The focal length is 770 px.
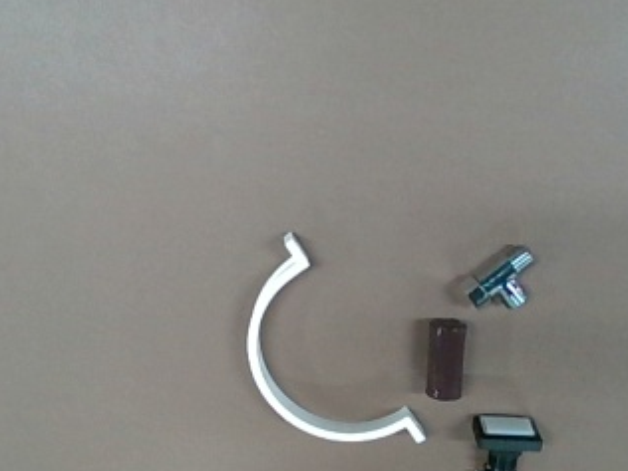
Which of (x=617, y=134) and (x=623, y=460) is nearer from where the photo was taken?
(x=617, y=134)

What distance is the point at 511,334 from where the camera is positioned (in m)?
0.626

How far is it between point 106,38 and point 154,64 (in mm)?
41

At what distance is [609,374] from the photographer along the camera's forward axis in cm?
63.2

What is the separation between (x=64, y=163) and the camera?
0.607 meters

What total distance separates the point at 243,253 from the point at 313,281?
60 millimetres

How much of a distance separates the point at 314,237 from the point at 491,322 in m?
0.159

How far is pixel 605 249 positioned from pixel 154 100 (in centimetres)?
37.3

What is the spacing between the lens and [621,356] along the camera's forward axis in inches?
24.77

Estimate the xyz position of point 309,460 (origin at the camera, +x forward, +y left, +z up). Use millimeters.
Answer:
(646, 4, -190)

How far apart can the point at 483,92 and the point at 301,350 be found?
25.0 cm

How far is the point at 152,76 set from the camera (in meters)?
0.595

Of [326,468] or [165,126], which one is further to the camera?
[326,468]

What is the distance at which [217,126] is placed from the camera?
601 mm

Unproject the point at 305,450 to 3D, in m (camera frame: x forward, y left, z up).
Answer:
(0.644, 0.008, -0.181)

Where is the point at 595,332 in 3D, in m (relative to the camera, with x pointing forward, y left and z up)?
(0.626, -0.227, -0.079)

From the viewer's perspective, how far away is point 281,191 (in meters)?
0.609

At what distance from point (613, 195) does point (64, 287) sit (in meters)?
0.443

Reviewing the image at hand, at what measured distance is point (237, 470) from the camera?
64.8 cm

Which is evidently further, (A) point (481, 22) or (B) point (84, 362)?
(B) point (84, 362)

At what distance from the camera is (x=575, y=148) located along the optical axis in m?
0.602
